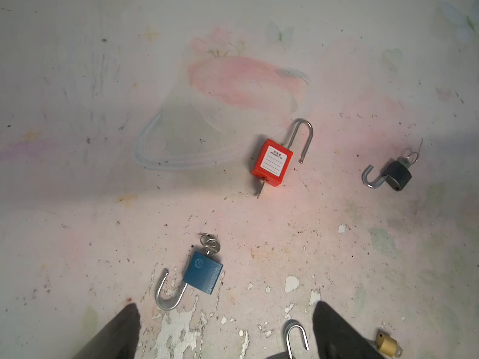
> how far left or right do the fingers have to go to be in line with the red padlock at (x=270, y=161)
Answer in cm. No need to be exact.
6 cm to the right
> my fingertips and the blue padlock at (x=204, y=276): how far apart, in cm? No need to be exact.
15 cm
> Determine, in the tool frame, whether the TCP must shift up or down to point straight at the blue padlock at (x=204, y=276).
down
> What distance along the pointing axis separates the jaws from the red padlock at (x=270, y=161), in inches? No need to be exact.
7 in
